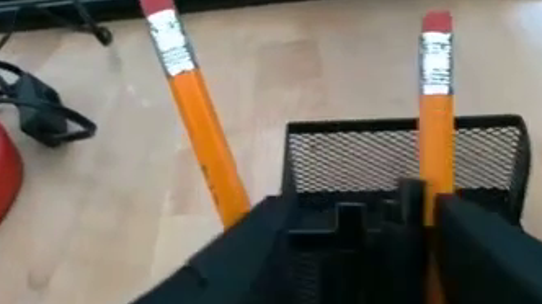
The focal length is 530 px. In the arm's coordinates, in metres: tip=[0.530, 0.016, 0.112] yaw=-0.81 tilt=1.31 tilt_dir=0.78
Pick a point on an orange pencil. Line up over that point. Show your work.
Orange pencil: at (436, 172)
Going straight down, the gripper lands at: (355, 226)
Offset right in the image ~ 0.018 m
Offset up in the image ~ 0.007 m
Image right, in the arm's axes = (cos(yaw), sin(yaw)) = (cos(-0.81), sin(-0.81)) = (0.689, -0.724)
Image up, in the arm's axes = (-sin(yaw), cos(yaw)) = (0.724, 0.689)
Move = offset right * image right + offset up * image up = 0.018 * (0.689, -0.724) + 0.007 * (0.724, 0.689) = (0.017, -0.008) m
New position = tip + move = (0.530, 0.016) + (0.017, -0.008) = (0.547, 0.008) m
Length of the move = sqrt(0.017**2 + (-0.008)**2) = 0.019 m
Already lined up (within 0.02 m)? 0.019 < 0.02, so yes
